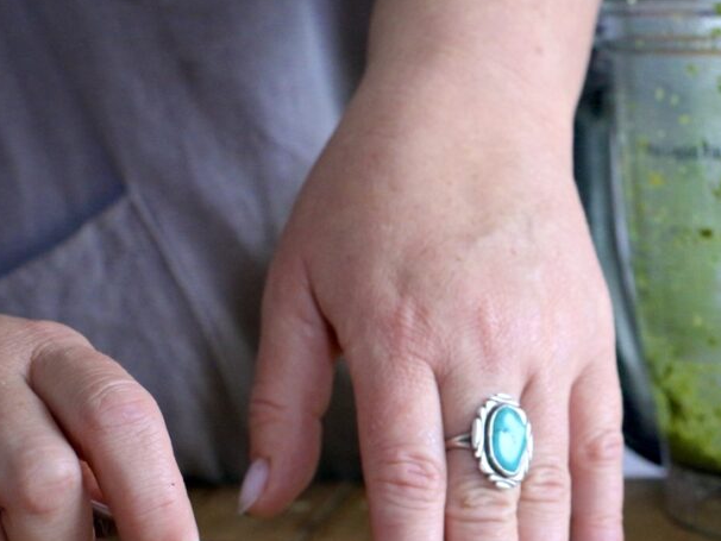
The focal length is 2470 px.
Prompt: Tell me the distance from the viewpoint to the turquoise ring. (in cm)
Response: Approximately 69.0 cm.

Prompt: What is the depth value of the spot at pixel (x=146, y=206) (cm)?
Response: Depth: 89.8 cm.

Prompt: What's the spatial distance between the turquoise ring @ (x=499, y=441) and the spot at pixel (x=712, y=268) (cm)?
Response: Approximately 15.9 cm.

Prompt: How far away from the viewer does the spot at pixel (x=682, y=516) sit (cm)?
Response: The depth is 86.7 cm.

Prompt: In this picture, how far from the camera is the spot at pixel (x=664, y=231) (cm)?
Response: The camera is 83.5 cm from the spot at pixel (x=664, y=231).

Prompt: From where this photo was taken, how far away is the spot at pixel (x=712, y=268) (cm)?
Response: Looks like 82.4 cm.

